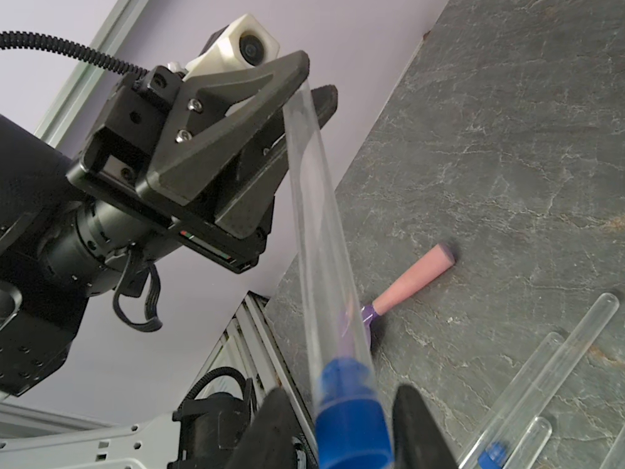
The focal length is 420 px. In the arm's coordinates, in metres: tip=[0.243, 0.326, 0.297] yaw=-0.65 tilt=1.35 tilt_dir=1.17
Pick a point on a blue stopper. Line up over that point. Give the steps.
Blue stopper: pixel (349, 424)
Spot straight below the gripper: (340, 415)
Offset right in the picture ≈ 0.011 m
Offset up in the picture ≈ -0.006 m
Picture right, in the arm's axes = (cos(yaw), sin(yaw)) = (cos(-0.65), sin(-0.65)) = (0.796, -0.605)
Picture up, in the arm's axes = (-sin(yaw), cos(yaw)) = (0.605, 0.796)
Move = offset right · picture right + offset up · picture up = 0.011 · (0.796, -0.605) + (-0.006) · (0.605, 0.796) = (0.005, -0.011) m
New position = tip + move = (0.243, 0.326) + (0.005, -0.011) = (0.248, 0.315) m
Length of the move = √(0.005² + (-0.011)²) = 0.012 m
Lined up to begin with (within 0.02 m)? 0.012 < 0.02, so yes
